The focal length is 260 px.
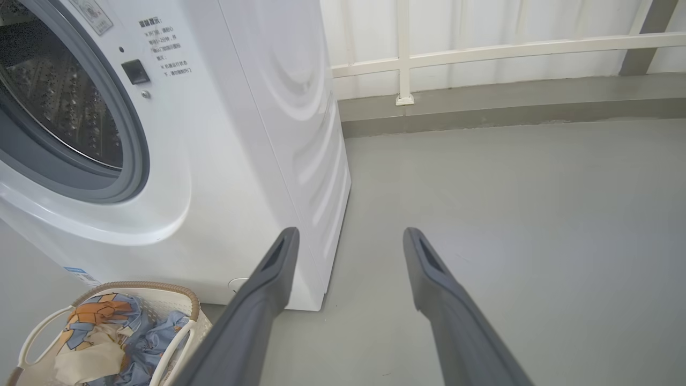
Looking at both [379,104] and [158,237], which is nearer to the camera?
[158,237]

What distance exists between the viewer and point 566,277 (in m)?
0.450

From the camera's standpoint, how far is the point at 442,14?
0.844 m

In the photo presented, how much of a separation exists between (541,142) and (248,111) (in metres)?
0.865

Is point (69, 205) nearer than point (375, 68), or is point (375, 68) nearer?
point (69, 205)

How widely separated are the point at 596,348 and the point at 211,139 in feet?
1.894

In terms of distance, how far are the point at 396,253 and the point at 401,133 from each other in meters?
0.535

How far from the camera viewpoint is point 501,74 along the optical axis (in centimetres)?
99.1

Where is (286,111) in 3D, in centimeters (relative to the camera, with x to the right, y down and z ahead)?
(-7.3, -10.7, 35.4)

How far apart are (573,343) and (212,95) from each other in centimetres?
56.7

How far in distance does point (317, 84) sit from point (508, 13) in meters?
0.755

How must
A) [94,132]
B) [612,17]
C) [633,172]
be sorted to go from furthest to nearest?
1. [612,17]
2. [633,172]
3. [94,132]

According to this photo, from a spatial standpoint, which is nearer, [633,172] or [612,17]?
[633,172]

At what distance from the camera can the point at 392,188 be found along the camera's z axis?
73.8 centimetres

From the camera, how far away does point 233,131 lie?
25.2cm

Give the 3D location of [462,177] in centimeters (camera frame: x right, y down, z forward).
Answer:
(33.2, -3.8, 72.2)

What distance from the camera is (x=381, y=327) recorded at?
44.5cm

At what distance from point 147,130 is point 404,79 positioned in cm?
85.7

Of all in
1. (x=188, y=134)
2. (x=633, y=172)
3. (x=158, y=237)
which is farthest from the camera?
(x=633, y=172)

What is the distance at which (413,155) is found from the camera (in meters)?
0.845

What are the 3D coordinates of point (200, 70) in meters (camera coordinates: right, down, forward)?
(-0.119, -0.101, 0.220)

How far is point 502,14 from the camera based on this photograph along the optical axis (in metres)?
0.815

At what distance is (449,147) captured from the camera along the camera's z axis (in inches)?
33.32
